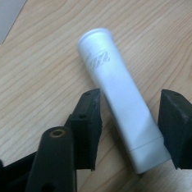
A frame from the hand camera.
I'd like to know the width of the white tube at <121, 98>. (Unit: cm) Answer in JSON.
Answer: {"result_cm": 1.6}
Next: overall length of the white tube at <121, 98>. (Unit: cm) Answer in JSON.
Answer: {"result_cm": 7.8}
